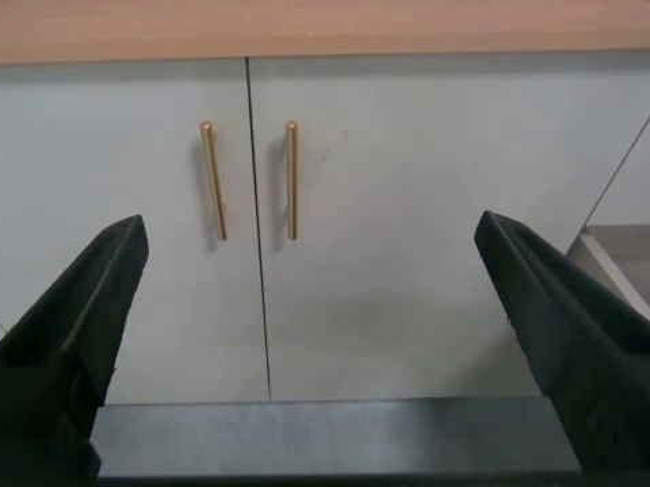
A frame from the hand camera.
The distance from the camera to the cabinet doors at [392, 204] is 527 mm.
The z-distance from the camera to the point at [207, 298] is 606 mm.
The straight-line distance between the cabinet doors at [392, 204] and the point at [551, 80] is 194 mm.
